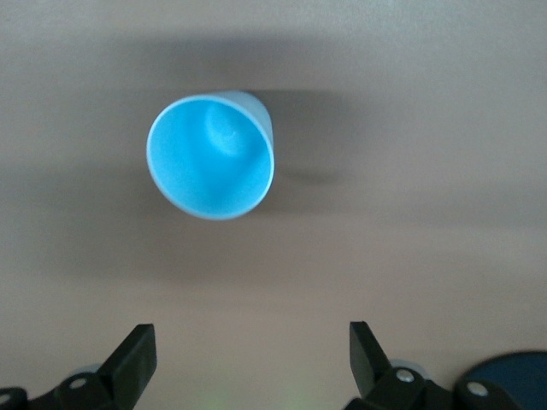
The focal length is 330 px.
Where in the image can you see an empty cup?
[212,156]

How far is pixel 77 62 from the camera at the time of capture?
260 mm

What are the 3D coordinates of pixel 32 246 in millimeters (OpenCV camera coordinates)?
(-263, 43, 354)

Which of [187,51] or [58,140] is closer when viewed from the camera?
[187,51]

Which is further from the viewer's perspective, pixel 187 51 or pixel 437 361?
pixel 437 361

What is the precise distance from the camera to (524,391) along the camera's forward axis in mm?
331

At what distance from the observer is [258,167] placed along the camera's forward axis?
261 millimetres

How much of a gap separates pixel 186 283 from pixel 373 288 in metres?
0.20

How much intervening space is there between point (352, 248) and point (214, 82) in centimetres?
19.3

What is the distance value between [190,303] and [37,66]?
10.45 inches

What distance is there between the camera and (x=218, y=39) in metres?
0.24

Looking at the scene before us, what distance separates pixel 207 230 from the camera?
12.73 inches

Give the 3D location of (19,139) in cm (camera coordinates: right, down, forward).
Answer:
(-23.2, -6.0, 29.7)

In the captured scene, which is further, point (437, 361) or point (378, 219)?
point (437, 361)

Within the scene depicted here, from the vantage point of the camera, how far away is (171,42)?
247 mm

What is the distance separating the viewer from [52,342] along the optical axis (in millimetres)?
428

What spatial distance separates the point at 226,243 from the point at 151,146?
0.15 m

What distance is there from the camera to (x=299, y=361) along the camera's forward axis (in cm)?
39.9
